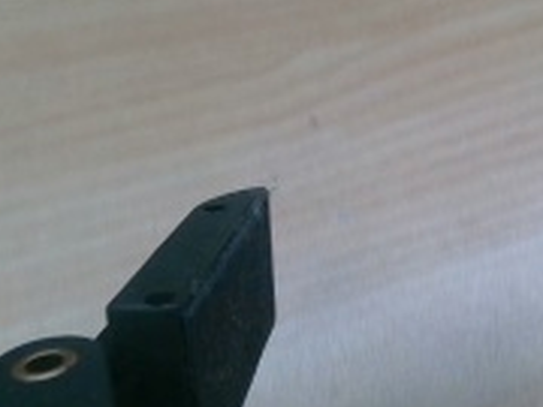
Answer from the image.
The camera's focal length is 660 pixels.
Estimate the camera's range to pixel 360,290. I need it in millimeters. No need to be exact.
149mm
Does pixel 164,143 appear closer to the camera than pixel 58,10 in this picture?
yes
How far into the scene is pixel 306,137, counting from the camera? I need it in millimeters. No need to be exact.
177mm
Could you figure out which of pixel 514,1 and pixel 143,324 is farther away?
pixel 514,1
